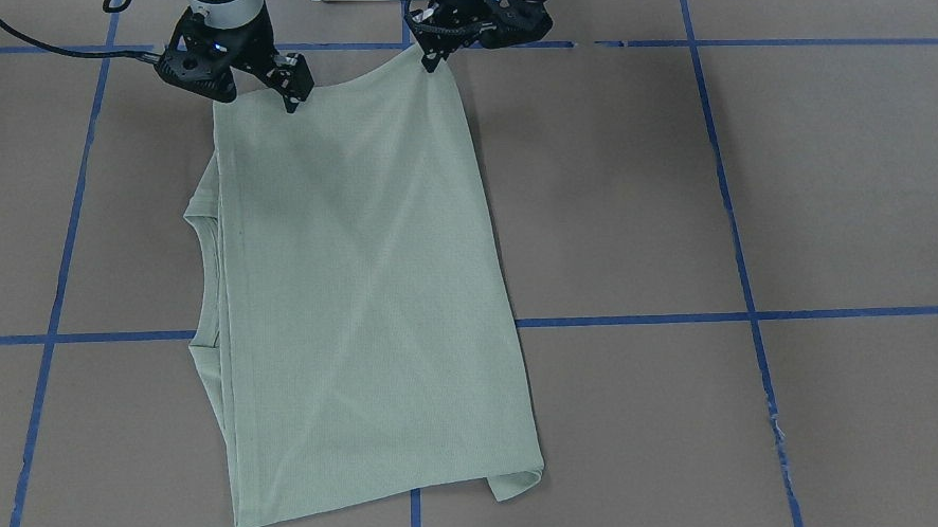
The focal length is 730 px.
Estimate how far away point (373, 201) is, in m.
0.897
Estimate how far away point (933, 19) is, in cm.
107.0
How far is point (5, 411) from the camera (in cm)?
78.0
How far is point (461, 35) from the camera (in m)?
0.858
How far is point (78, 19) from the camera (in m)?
0.996
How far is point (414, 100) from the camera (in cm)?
91.3
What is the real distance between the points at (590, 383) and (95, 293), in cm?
57.3
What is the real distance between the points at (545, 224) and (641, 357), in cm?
19.3
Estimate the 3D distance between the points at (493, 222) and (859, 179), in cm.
48.3
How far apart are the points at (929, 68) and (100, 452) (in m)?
1.159
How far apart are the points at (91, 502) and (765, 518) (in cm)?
69.6
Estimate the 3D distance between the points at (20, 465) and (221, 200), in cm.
34.6
